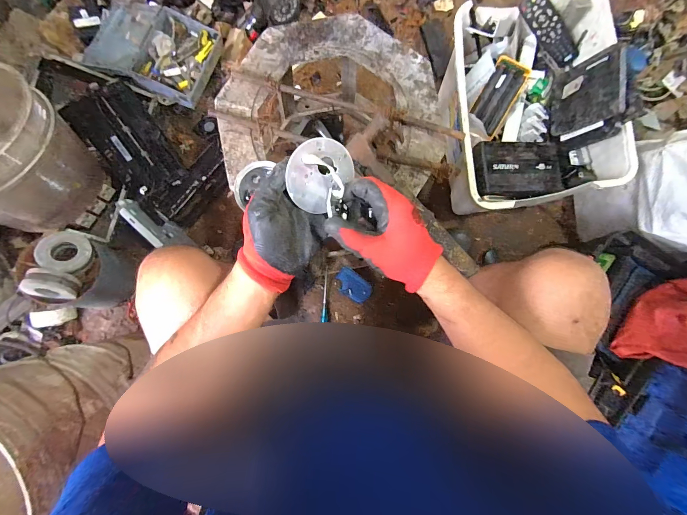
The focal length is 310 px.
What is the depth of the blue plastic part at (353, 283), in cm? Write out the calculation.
Endpoints: (337, 273), (368, 299)
Actual span: about 11.3 cm
Span in pixels = sqrt((368 - 337)^2 + (299 - 273)^2) = 40 px
Distance = focal length * actual span / span in pixels = 310 * 11.3 / 40 = 87.6 cm
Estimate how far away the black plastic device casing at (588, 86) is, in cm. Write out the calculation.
Endpoints: (624, 44), (551, 136)
Actual span: about 24.3 cm
Span in pixels = sqrt((624 - 551)^2 + (136 - 44)^2) = 117 px
Distance = focal length * actual span / span in pixels = 310 * 24.3 / 117 = 64.4 cm
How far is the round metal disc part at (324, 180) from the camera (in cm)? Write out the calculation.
Endpoints: (320, 137), (320, 214)
Actual span: about 9.0 cm
Span in pixels = 214 - 137 = 77 px
Distance = focal length * actual span / span in pixels = 310 * 9.0 / 77 = 36.2 cm
